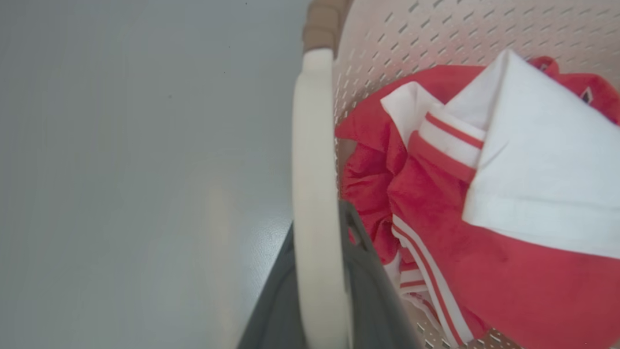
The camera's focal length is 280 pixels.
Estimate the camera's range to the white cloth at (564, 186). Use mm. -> Estimated at 116 mm.
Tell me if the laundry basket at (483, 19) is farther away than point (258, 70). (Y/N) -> N.
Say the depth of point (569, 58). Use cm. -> It's about 16.9 cm away.
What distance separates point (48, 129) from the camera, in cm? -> Close to 23.0 cm.
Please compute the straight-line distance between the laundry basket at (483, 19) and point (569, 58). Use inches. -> It comes to 3.5 in.
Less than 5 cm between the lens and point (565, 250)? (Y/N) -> N.
